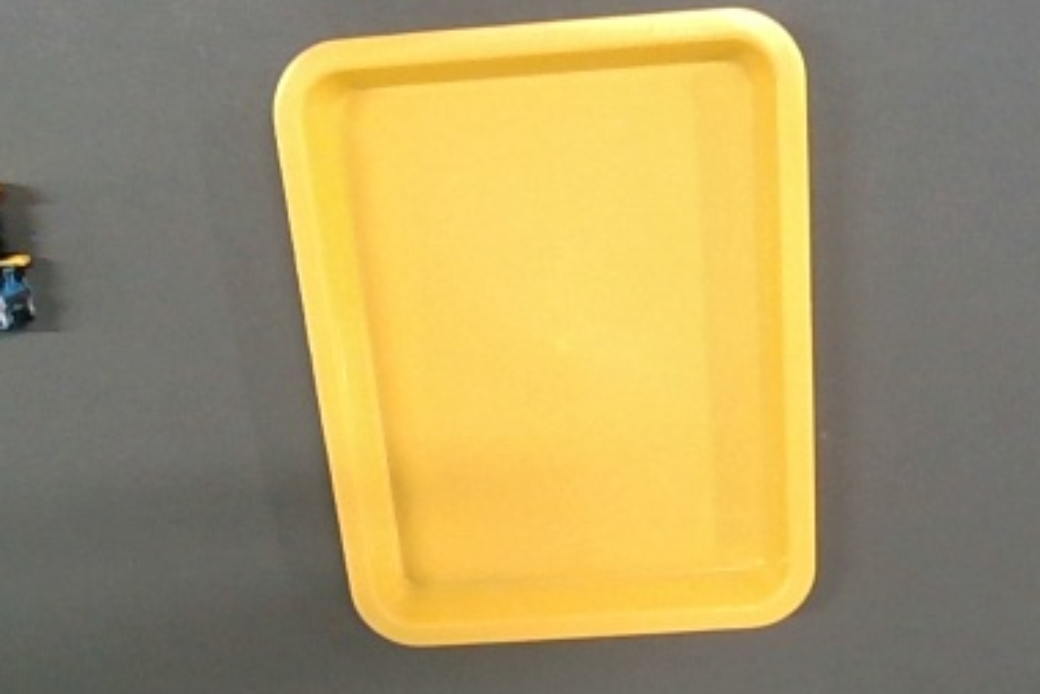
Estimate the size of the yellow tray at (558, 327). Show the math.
True span ≈ 33.6 cm
Edge pixels: (534, 26), (579, 638)
Span in pixels = √((579 - 534)² + (638 - 26)²) = 614 px
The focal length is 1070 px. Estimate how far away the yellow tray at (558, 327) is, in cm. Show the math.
Depth = focal length × true span / span in pixels = 1070 × 33.6 / 614 = 58.6 cm
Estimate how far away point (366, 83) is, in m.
0.544
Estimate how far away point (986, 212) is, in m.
0.565
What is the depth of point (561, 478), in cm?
61.8
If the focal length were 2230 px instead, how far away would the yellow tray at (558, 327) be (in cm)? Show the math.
Depth = focal length × true span / span in pixels = 2230 × 33.6 / 614 = 122.0 cm
